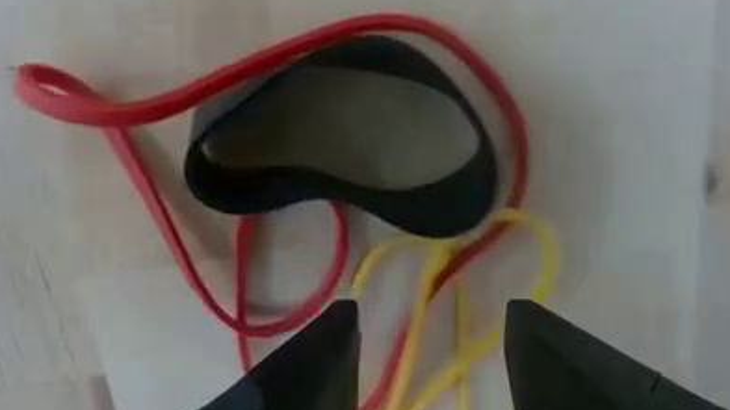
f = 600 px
end effector move to the red strip (L/R, U/D, F/B):
left by 65 millimetres; up by 42 millimetres; forward by 4 millimetres
